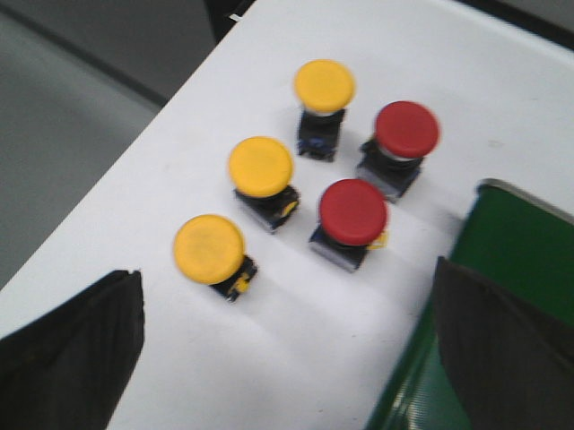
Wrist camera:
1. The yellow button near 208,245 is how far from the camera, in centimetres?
23.2
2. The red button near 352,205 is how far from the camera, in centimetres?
23.7
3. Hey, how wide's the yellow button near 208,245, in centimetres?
3.7
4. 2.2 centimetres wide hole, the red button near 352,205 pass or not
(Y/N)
N.
